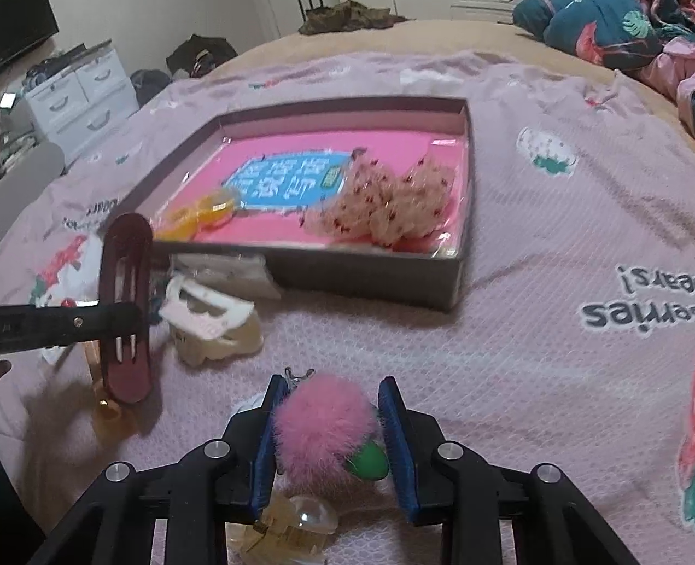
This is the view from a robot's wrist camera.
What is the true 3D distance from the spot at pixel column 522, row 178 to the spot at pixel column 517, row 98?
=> 208 millimeters
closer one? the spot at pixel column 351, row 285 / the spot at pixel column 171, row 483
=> the spot at pixel column 171, row 483
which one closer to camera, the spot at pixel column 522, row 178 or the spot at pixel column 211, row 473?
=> the spot at pixel column 211, row 473
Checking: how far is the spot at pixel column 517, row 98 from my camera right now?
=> 348 millimeters
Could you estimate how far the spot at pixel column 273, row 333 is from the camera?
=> 186 millimeters
